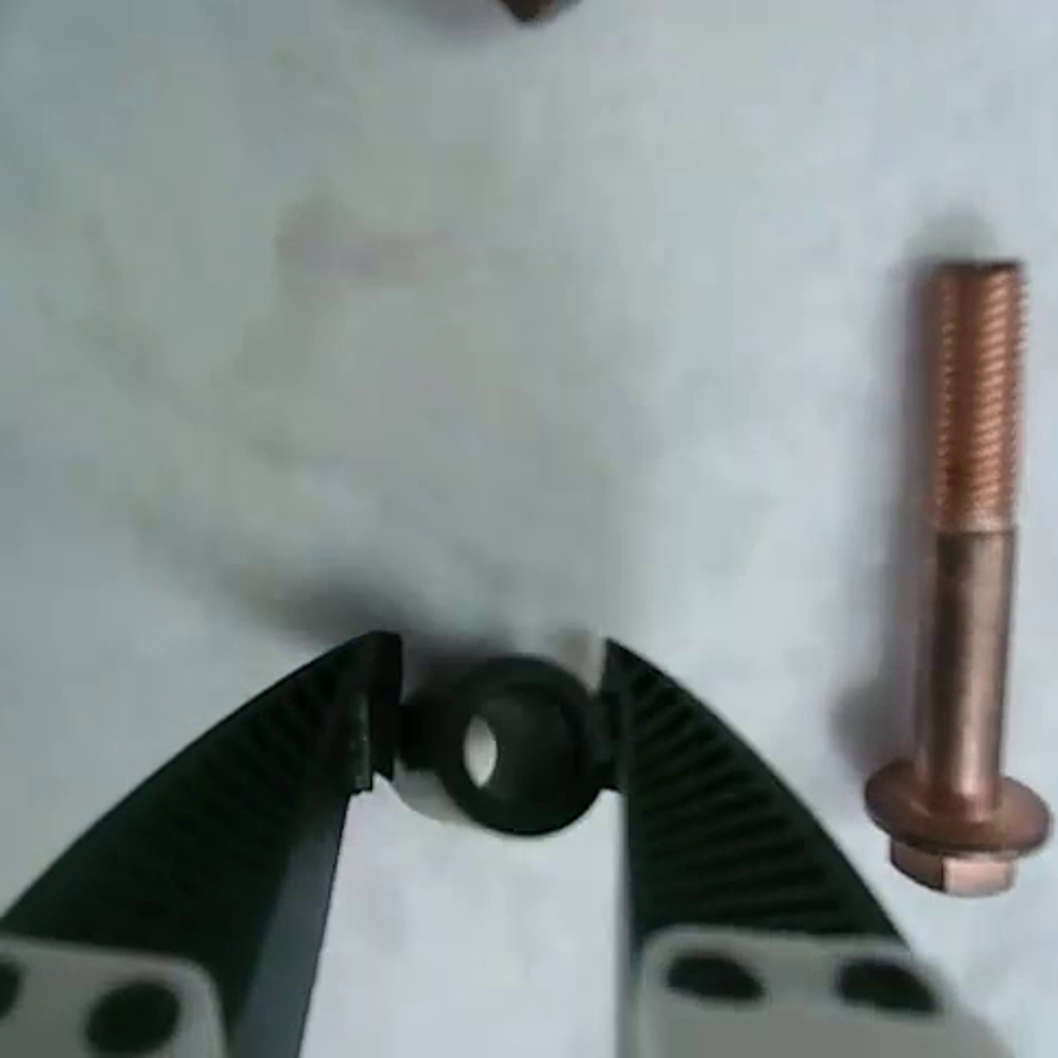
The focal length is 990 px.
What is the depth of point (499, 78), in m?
0.104
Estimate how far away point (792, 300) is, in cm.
11.1
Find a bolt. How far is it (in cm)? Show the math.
Position in the image: (964, 598)
Edge pixels: (931, 272), (962, 895)
Size in the image = √((962 - 931)² + (895 - 272)²) = 624 px
Actual size ≈ 7.2 cm
Depth = focal length · actual size / size in the image = 990 · 7.2 / 624 = 11.4 cm
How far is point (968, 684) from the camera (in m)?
0.115
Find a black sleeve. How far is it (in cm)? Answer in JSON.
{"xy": [512, 752], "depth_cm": 12.8}
